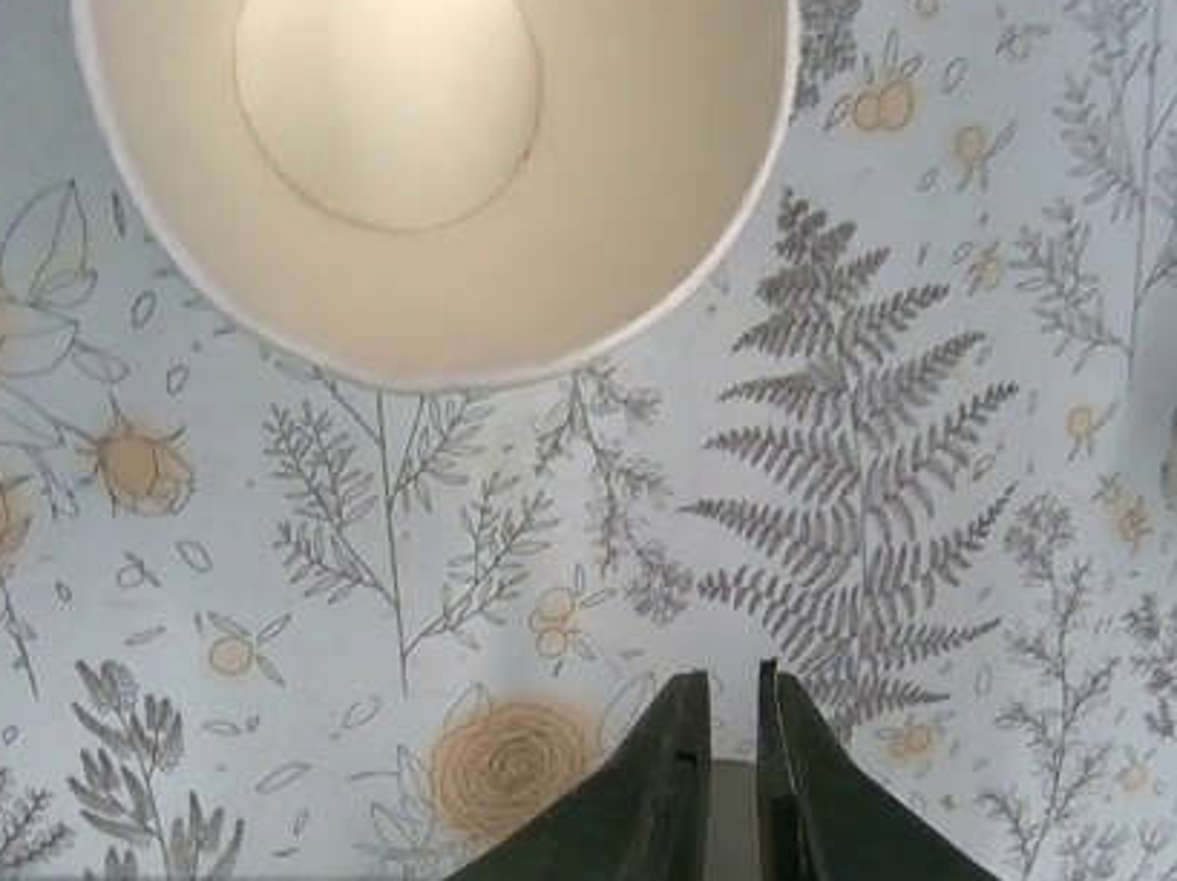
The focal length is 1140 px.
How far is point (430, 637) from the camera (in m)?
0.279
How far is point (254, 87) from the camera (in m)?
0.225
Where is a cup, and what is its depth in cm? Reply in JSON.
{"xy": [444, 107], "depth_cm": 23.9}
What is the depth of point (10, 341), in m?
0.225
